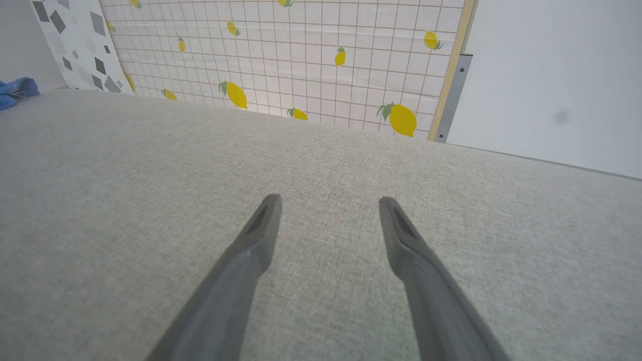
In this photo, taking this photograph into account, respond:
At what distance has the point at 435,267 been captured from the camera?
0.231ft

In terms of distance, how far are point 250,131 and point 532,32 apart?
2.633 feet

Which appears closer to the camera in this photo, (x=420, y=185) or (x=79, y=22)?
(x=420, y=185)

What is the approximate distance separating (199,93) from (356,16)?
25.73 inches

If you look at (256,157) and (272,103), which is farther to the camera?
(272,103)

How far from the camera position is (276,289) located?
109 mm

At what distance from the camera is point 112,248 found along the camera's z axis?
125 mm

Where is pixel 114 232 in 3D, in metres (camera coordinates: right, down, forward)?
(-0.115, 0.030, 0.134)

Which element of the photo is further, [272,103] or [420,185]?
[272,103]

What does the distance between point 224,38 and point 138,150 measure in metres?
0.730

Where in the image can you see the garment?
[15,90]

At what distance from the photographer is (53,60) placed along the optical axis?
3.856 ft

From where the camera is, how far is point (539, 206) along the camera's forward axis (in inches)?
6.48

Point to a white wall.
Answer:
[551, 75]

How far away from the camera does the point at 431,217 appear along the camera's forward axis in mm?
151

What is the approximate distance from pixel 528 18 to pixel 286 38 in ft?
2.128

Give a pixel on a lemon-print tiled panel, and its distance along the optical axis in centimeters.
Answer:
[301, 60], 74.0 centimeters

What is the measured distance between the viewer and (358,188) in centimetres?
17.5

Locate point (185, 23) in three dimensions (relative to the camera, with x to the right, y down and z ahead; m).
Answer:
(-0.452, -0.517, 0.809)

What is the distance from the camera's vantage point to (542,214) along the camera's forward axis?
0.157 metres
